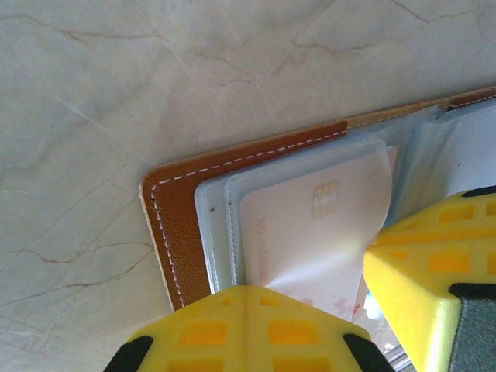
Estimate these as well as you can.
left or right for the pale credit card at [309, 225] Confirmed: right.
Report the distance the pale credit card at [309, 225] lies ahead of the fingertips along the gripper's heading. Looks like 0.010 m.
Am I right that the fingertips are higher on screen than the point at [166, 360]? Yes.
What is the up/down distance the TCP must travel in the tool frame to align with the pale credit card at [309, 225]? Moving 0.022 m up aligns it.
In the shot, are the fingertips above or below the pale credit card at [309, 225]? In the shot, the fingertips are below the pale credit card at [309, 225].
